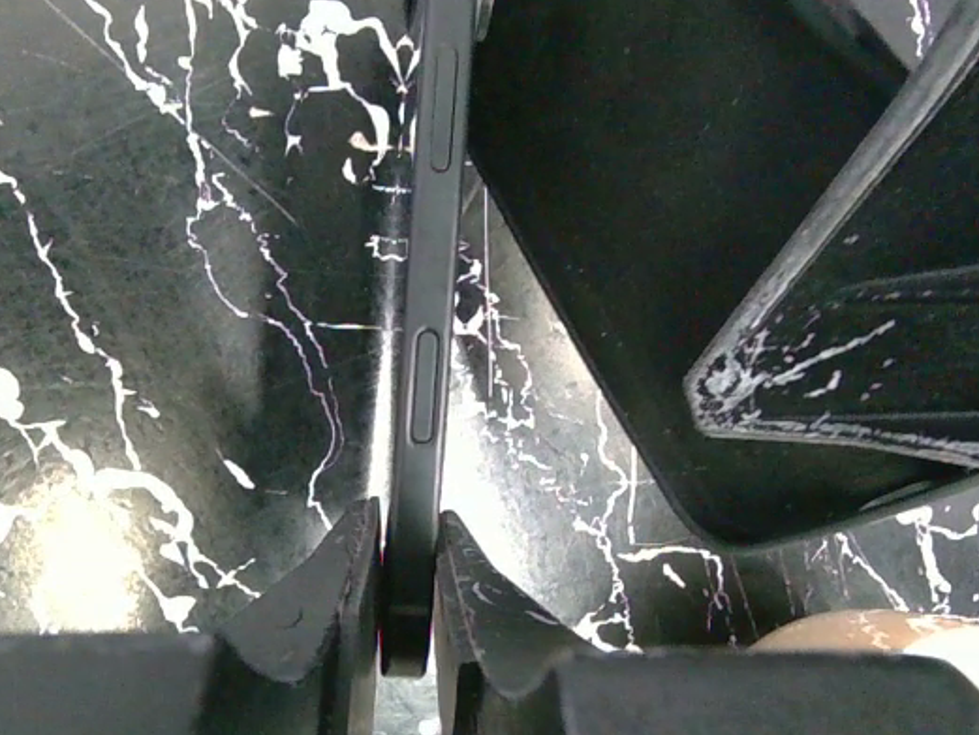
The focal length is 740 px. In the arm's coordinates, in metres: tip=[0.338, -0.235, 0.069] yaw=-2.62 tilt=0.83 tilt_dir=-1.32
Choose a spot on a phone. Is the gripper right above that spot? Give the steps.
Phone: pixel (427, 254)
Where the gripper would land: (354, 483)
Offset right in the image ≈ -0.006 m (as if seen from straight overhead; perspective puts the point's pixel right of the landing spot)
Offset up in the image ≈ 0.050 m
Image right, in the arm's axes = (cos(yaw), sin(yaw)) = (cos(-2.62), sin(-2.62)) = (-0.867, -0.498)
Image up, in the arm's axes = (-sin(yaw), cos(yaw)) = (0.498, -0.867)
Move = offset right × image right + offset up × image up = -0.006 × (-0.867, -0.498) + 0.050 × (0.498, -0.867) = (0.030, -0.040) m
New position = tip + move = (0.338, -0.235) + (0.030, -0.040) = (0.368, -0.275) m
Length of the move = √(0.030² + (-0.040)²) = 0.050 m
Lined up (within 0.02 m)? 0.050 ≥ 0.02, so no
